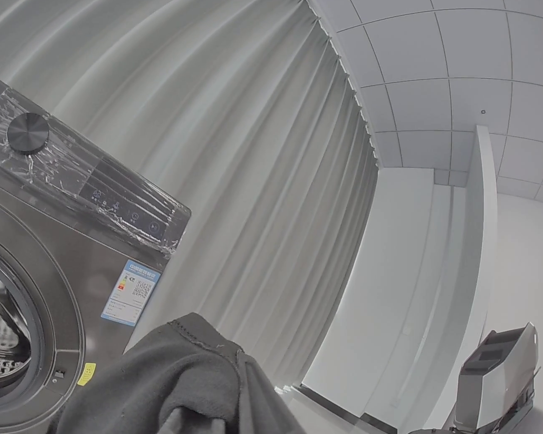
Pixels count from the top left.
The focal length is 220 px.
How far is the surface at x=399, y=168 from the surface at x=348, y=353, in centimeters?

Around 233 cm.

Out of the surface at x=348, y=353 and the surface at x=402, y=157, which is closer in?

the surface at x=348, y=353

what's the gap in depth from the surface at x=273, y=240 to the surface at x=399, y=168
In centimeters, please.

My estimate is 150 cm.

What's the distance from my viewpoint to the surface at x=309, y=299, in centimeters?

About 169 cm.

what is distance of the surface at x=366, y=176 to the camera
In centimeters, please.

The camera is 242 cm from the surface at x=366, y=176.

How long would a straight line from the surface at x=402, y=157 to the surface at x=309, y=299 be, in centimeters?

My estimate is 212 cm.

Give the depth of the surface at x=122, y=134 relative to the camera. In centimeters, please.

I'd say 61 cm.

